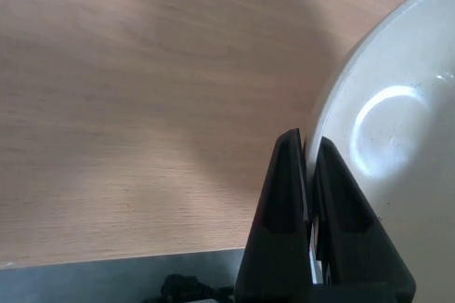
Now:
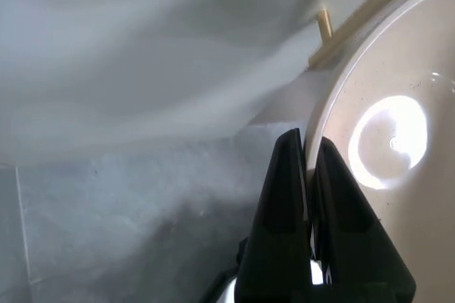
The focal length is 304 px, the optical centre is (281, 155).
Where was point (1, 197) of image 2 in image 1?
out of view
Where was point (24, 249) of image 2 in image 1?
out of view
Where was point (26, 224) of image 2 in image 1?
out of view
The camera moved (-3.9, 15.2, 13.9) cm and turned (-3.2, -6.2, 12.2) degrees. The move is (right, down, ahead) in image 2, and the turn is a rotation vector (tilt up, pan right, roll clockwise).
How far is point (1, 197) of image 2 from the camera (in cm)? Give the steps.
In image 1: out of view, so can't triangulate
Depth ≈ 52.8 cm
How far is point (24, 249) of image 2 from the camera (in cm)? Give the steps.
In image 1: out of view, so can't triangulate
Depth ≈ 56.8 cm
